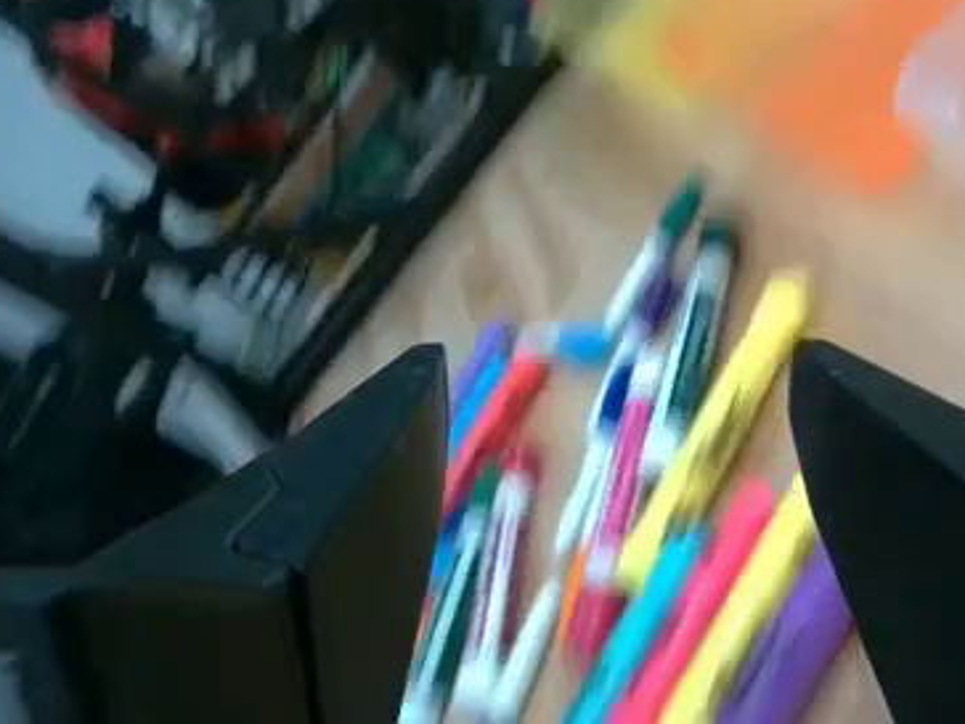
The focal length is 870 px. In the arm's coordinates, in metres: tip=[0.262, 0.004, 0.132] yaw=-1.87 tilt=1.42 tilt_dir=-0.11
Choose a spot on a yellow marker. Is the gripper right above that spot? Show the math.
Yellow marker: at (680, 499)
Going straight down, the gripper lands: right of the image
Offset right in the image ≈ -0.112 m
Offset up in the image ≈ 0.117 m
Image right, in the arm's axes = (cos(yaw), sin(yaw)) = (cos(-1.87), sin(-1.87)) = (-0.295, -0.956)
Image up, in the arm's axes = (-sin(yaw), cos(yaw)) = (0.956, -0.295)
Move = offset right · image right + offset up · image up = -0.112 · (-0.295, -0.956) + 0.117 · (0.956, -0.295) = (0.145, 0.073) m
Goal = tip + move = (0.262, 0.004) + (0.145, 0.073) = (0.407, 0.077) m
Distance to move = √(0.145² + 0.073²) = 0.162 m
Lined up (within 0.02 m)? 0.162 ≥ 0.02, so no
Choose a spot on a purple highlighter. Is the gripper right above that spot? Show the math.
Purple highlighter: at (799, 645)
Going straight down, the gripper lands: right of the image
Offset right in the image ≈ -0.079 m
Offset up in the image ≈ 0.048 m
Image right, in the arm's axes = (cos(yaw), sin(yaw)) = (cos(-1.87), sin(-1.87)) = (-0.295, -0.956)
Image up, in the arm's axes = (-sin(yaw), cos(yaw)) = (0.956, -0.295)
Move = offset right · image right + offset up · image up = -0.079 · (-0.295, -0.956) + 0.048 · (0.956, -0.295) = (0.069, 0.061) m
Goal = tip + move = (0.262, 0.004) + (0.069, 0.061) = (0.331, 0.065) m
Distance to move = √(0.069² + 0.061²) = 0.092 m
Lined up (within 0.02 m)? 0.092 ≥ 0.02, so no
